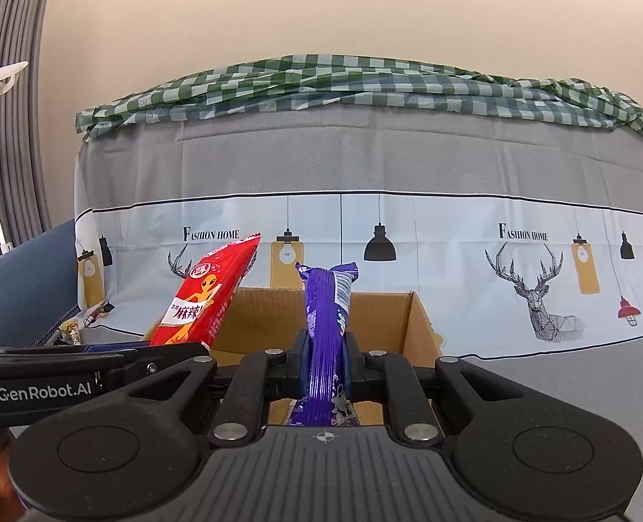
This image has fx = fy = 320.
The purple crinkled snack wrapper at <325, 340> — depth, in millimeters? 123 mm, roughly.
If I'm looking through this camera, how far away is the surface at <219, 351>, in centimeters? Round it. Its depth is about 42 cm.
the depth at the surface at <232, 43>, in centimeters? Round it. Approximately 66 cm.
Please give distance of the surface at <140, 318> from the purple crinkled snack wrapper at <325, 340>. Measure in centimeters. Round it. Best guess: 54 cm.
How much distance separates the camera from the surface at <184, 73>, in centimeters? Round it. 68 cm or so.
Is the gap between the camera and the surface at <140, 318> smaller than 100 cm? Yes.
